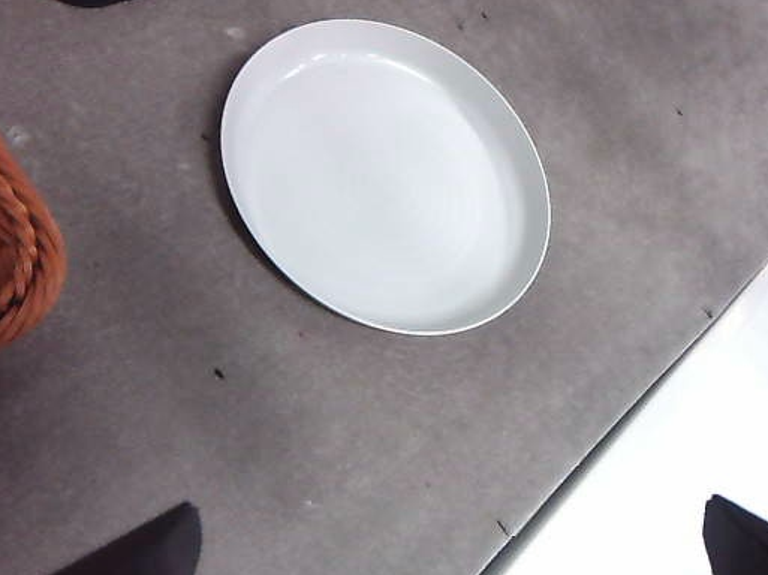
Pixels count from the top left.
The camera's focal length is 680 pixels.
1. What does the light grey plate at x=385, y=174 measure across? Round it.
About 19 cm
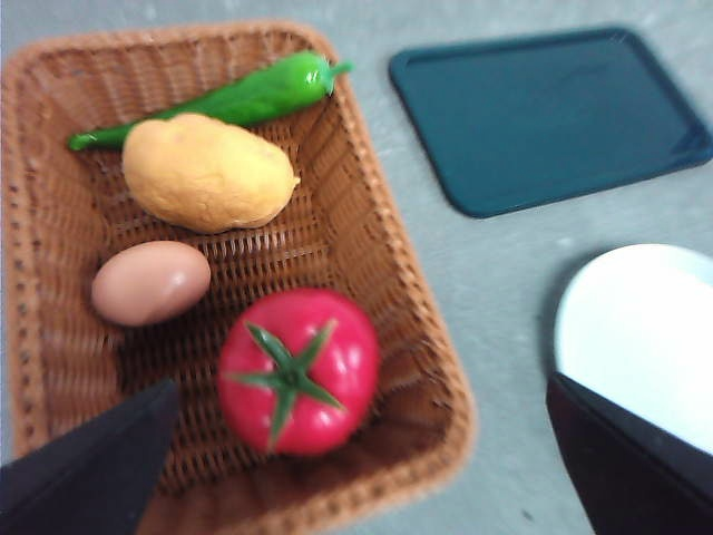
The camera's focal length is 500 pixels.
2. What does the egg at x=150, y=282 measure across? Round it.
About 4 cm
